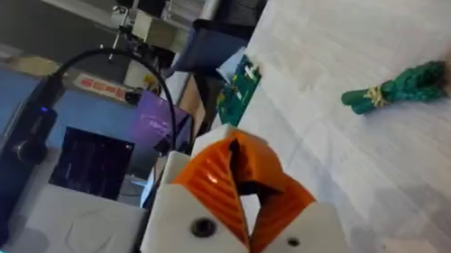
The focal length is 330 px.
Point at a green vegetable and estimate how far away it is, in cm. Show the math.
Position in the image: (400, 86)
Opposite edges: (346, 105), (445, 77)
Span in the image = √((445 − 346)² + (105 − 77)²) = 103 px
Real span ≈ 9.3 cm
Depth = focal length × real span / span in the image = 330 × 9.3 / 103 = 29.8 cm
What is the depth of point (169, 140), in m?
1.65
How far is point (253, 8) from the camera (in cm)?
340.3
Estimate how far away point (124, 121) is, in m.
3.05
